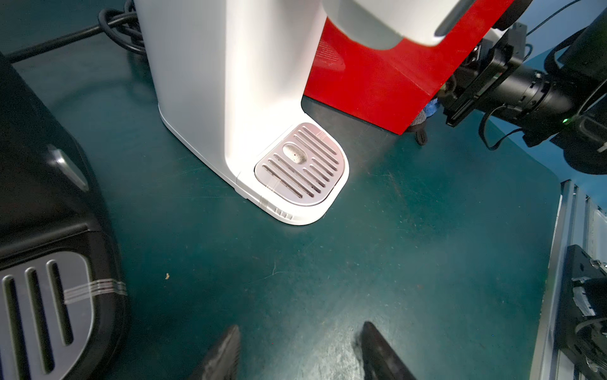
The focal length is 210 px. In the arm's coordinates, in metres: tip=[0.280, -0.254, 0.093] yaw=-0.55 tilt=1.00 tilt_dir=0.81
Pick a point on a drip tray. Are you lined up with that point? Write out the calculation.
Drip tray: at (300, 170)
Spot straight below the gripper: (269, 316)
Gap right in the image ≈ 0.018 m
Gap up in the image ≈ 0.113 m
Image right, in the arm's axes = (cos(yaw), sin(yaw)) = (cos(-0.55), sin(-0.55)) = (0.853, -0.523)
Image up, in the arm's axes = (-sin(yaw), cos(yaw)) = (0.523, 0.853)
Move = gap right × image right + gap up × image up = 0.018 × (0.853, -0.523) + 0.113 × (0.523, 0.853) = (0.074, 0.087) m
Goal = tip + move = (0.280, -0.254) + (0.074, 0.087) = (0.354, -0.167) m
Distance to move = √(0.074² + 0.087²) = 0.114 m
Lined up (within 0.02 m)? 0.114 ≥ 0.02, so no
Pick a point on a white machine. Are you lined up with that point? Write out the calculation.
White machine: at (230, 52)
Spot straight below the gripper: (269, 316)
Gap right in the image ≈ -0.048 m
Gap up in the image ≈ 0.117 m
Image right, in the arm's axes = (cos(yaw), sin(yaw)) = (cos(-0.55), sin(-0.55)) = (0.853, -0.523)
Image up, in the arm's axes = (-sin(yaw), cos(yaw)) = (0.523, 0.853)
Move = gap right × image right + gap up × image up = -0.048 × (0.853, -0.523) + 0.117 × (0.523, 0.853) = (0.020, 0.125) m
Goal = tip + move = (0.280, -0.254) + (0.020, 0.125) = (0.300, -0.129) m
Distance to move = √(0.020² + 0.125²) = 0.127 m
Lined up (within 0.02 m)? 0.127 ≥ 0.02, so no
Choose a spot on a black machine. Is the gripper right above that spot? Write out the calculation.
Black machine: at (548, 103)
Spot straight below the gripper: (269, 316)
Gap right in the image ≈ 0.298 m
Gap up in the image ≈ 0.203 m
Image right, in the arm's axes = (cos(yaw), sin(yaw)) = (cos(-0.55), sin(-0.55)) = (0.853, -0.523)
Image up, in the arm's axes = (-sin(yaw), cos(yaw)) = (0.523, 0.853)
Move = gap right × image right + gap up × image up = 0.298 × (0.853, -0.523) + 0.203 × (0.523, 0.853) = (0.360, 0.017) m
Goal = tip + move = (0.280, -0.254) + (0.360, 0.017) = (0.640, -0.237) m
Distance to move = √(0.360² + 0.017²) = 0.360 m
Lined up (within 0.02 m)? 0.360 ≥ 0.02, so no
